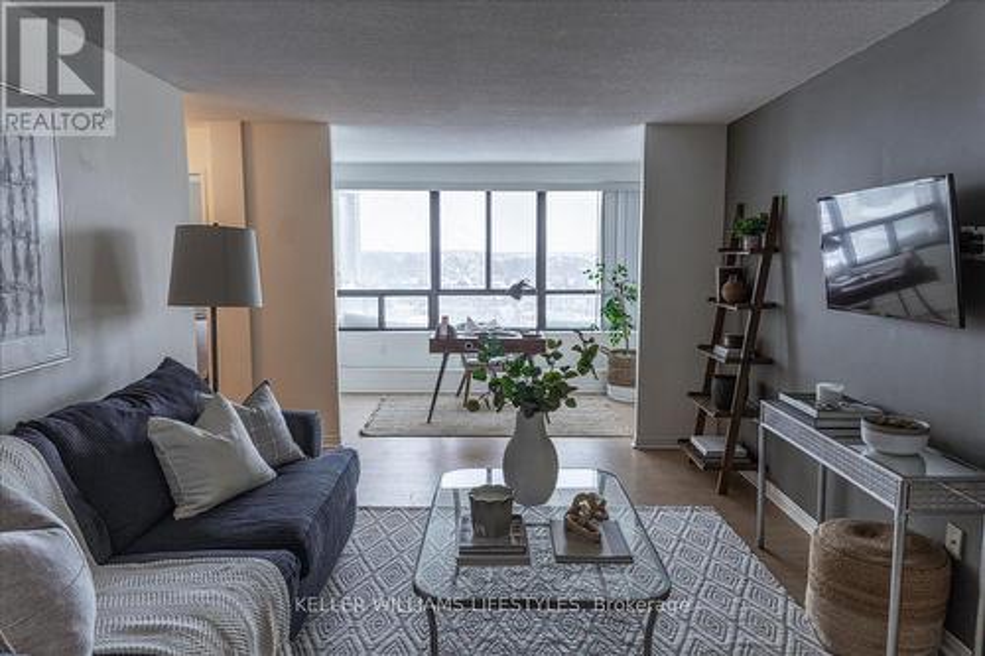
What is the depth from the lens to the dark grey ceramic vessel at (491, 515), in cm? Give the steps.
Opposite edges: (490, 484), (490, 539)
True size parallel to the image plane: about 18.9 cm
Size in the image = 539 - 484 = 55 px
Focal length: about 630 px
Depth = focal length * true size / size in the image = 630 * 18.9 / 55 = 216.5 cm
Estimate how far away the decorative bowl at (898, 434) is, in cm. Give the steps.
Opposite edges: (859, 429), (928, 438)
True size parallel to the image plane: about 23.5 cm
Size in the image = sqrt((928 - 859)^2 + (438 - 429)^2) = 70 px
Depth = focal length * true size / size in the image = 630 * 23.5 / 70 = 211.5 cm
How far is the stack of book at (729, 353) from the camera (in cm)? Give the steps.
Opposite edges: (713, 351), (741, 356)
True size parallel to the image plane: about 17.0 cm
Size in the image = sqrt((741 - 713)^2 + (356 - 351)^2) = 28 px
Depth = focal length * true size / size in the image = 630 * 17.0 / 28 = 382.5 cm
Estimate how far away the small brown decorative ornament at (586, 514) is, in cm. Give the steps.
Opposite edges: (595, 493), (579, 538)
True size parallel to the image plane: about 17.0 cm
Size in the image = sqrt((595 - 579)^2 + (538 - 493)^2) = 48 px
Depth = focal length * true size / size in the image = 630 * 17.0 / 48 = 223.1 cm
